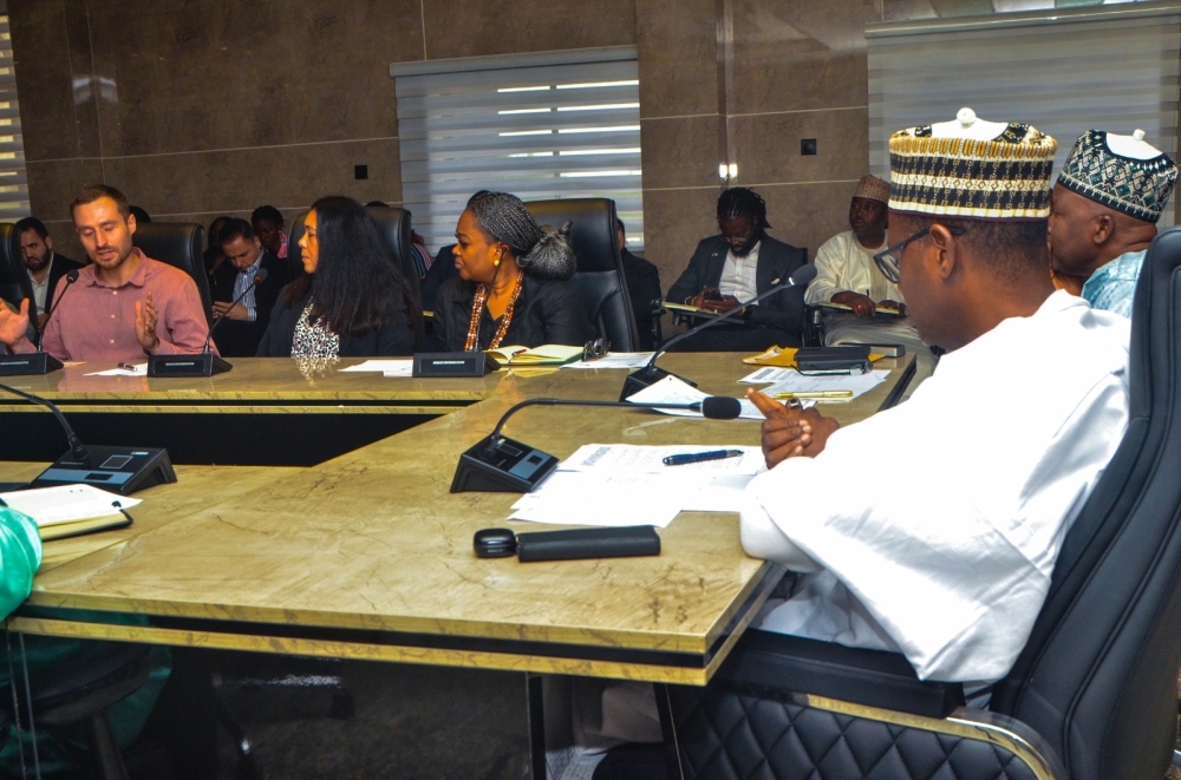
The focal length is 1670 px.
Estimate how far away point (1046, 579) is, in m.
1.87
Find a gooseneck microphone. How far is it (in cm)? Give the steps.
Position in the image: (539, 464)
Endpoints: (451, 480), (735, 398)
Apparent span = √((735 − 451)² + (480 − 398)²) = 296 px
Physical span ≈ 41.6 cm
Distance from the camera = focal length × physical span / apparent span = 1670 × 41.6 / 296 = 234.7 cm
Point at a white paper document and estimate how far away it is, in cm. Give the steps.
Position in the image: (637, 486)
Endpoints: (514, 505), (764, 467)
Apparent span = √((764 − 514)² + (505 − 467)²) = 253 px
Physical span ≈ 35.0 cm
Distance from the camera = focal length × physical span / apparent span = 1670 × 35.0 / 253 = 231.0 cm
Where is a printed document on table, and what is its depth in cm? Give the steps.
Position in the image: (657, 458)
Endpoints: (560, 463), (763, 460)
Apparent span = √((763 − 560)² + (463 − 460)²) = 203 px
Physical span ≈ 30.3 cm
Distance from the camera = focal length × physical span / apparent span = 1670 × 30.3 / 203 = 249.3 cm
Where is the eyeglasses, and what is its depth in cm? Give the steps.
Position in the image: (895, 254)
Endpoints: (878, 269), (963, 228)
Apparent span = √((963 − 878)² + (269 − 228)²) = 94 px
Physical span ≈ 12.7 cm
Distance from the camera = focal length × physical span / apparent span = 1670 × 12.7 / 94 = 225.6 cm
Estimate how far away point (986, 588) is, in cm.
187.3
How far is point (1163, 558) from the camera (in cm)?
188.0
